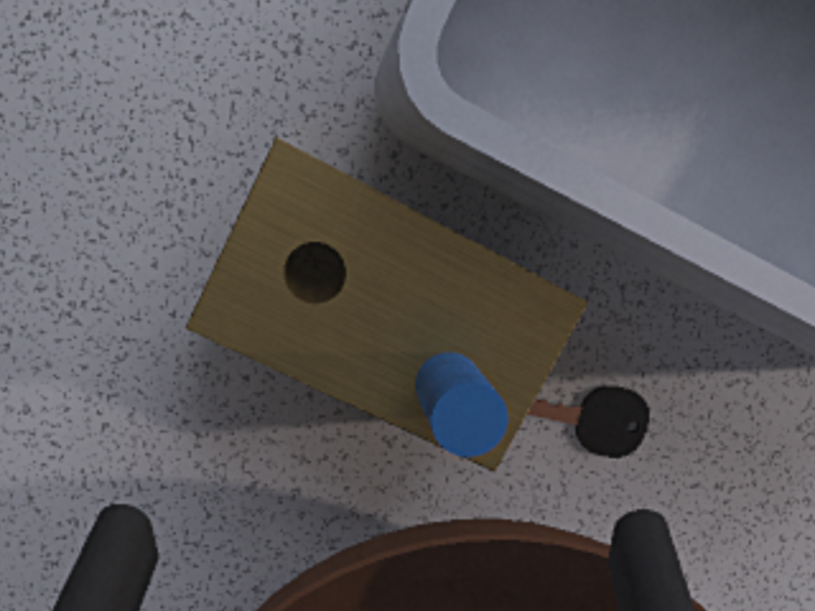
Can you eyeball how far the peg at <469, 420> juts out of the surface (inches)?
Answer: About 1.3 inches
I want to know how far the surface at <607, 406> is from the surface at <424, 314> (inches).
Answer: About 3.8 inches
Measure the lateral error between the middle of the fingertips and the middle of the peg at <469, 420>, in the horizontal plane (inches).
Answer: About 0.9 inches
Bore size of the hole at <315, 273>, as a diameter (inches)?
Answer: About 0.6 inches
